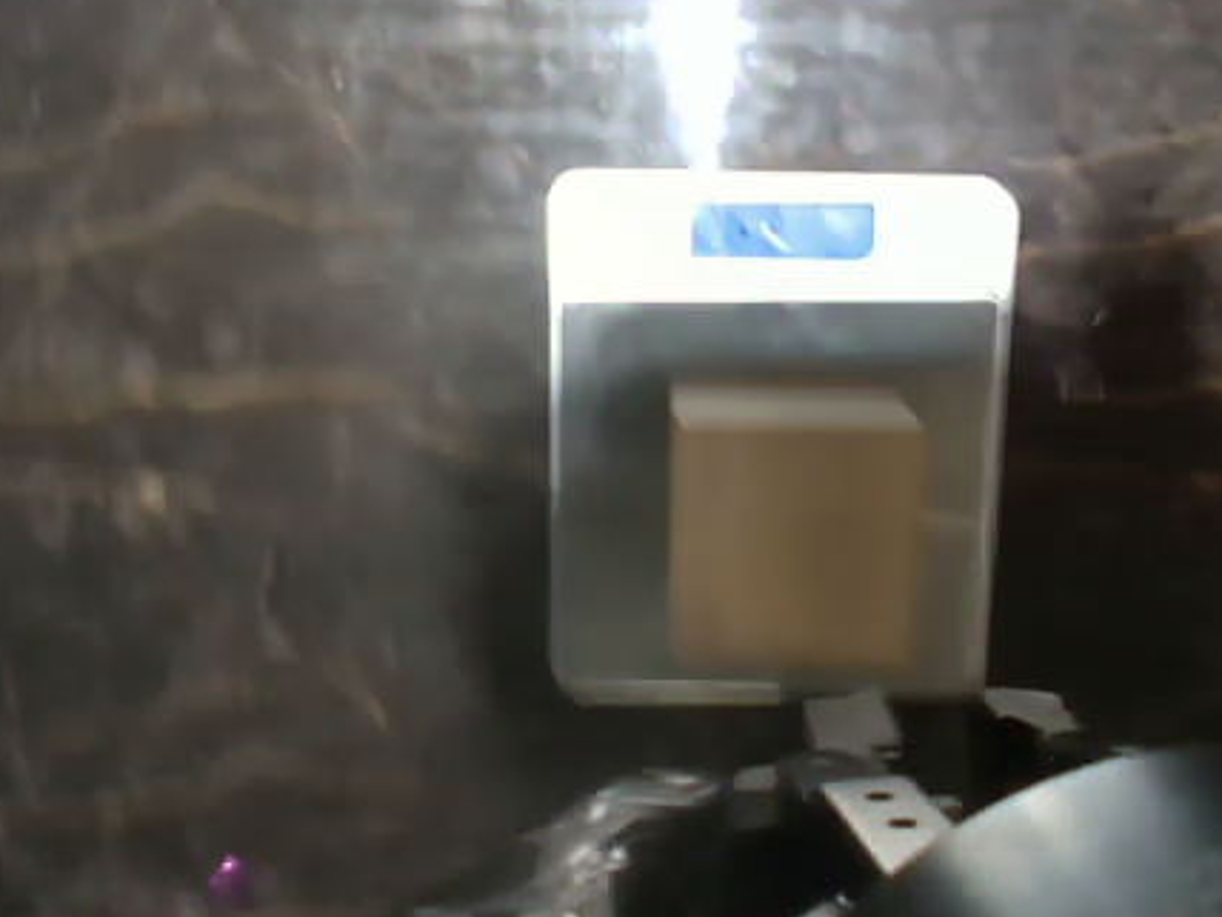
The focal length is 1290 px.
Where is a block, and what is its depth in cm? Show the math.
Pixel: (798, 458)
Edges: (669, 527), (920, 532)
Apparent size = √((920 − 669)² + (532 − 527)²) = 251 px
Real size ≈ 4.9 cm
Distance = focal length × real size ÷ apparent size = 1290 × 4.9 ÷ 251 = 25.2 cm
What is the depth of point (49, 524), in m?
0.316
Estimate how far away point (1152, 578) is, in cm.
32.3
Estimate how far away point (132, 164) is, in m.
0.298
